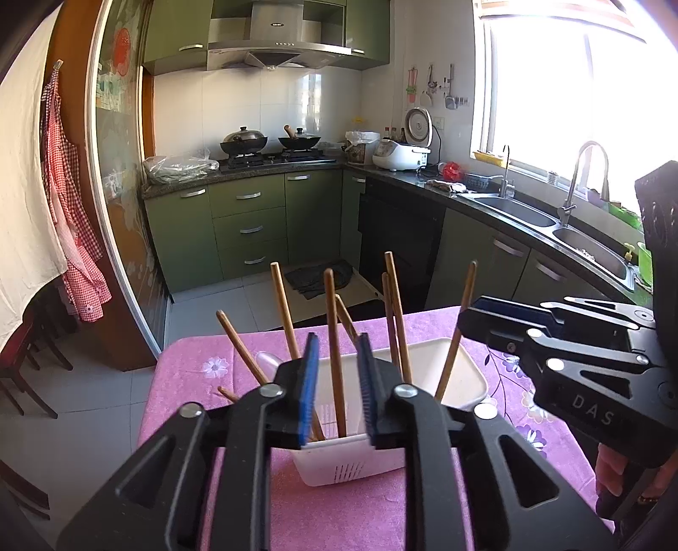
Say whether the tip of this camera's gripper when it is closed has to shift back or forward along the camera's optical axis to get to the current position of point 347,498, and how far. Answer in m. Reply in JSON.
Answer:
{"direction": "forward", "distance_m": 0.070}

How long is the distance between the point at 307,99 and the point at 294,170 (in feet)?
2.70

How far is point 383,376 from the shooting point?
0.09 m

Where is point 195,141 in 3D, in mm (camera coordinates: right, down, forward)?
(-1040, -1002, 1529)

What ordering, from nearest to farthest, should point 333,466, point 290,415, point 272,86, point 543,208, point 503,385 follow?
point 290,415 → point 333,466 → point 503,385 → point 543,208 → point 272,86

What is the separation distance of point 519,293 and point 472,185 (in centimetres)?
64.6

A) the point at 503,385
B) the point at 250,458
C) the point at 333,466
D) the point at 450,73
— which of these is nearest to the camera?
the point at 250,458

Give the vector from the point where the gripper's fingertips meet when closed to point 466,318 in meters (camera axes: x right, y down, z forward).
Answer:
(0.074, -0.012, 0.003)

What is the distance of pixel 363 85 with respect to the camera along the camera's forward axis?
72.07 inches

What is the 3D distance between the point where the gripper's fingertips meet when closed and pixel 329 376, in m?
0.06

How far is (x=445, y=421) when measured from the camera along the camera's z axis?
0.07 meters

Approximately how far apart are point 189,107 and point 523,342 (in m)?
2.15

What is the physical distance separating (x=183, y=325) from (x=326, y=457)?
62.14 inches

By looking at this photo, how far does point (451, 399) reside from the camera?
18.0cm

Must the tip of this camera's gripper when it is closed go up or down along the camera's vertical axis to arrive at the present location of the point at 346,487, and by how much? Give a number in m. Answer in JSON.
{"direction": "down", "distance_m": 0.189}

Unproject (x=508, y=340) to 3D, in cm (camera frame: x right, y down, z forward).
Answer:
(8.5, 3.1, 10.6)

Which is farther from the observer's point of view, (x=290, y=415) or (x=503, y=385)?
(x=503, y=385)

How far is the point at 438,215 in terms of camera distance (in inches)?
39.94

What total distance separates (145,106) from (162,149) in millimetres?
384

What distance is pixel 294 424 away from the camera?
7.0cm

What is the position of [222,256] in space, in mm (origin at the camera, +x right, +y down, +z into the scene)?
(-738, -140, 1575)

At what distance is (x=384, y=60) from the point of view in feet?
4.75

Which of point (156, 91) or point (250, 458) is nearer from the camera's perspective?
point (250, 458)

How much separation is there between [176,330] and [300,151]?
1.46 meters

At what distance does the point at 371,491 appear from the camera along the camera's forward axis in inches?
8.12

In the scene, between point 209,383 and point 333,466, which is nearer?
point 333,466

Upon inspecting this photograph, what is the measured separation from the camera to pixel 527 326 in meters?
0.10
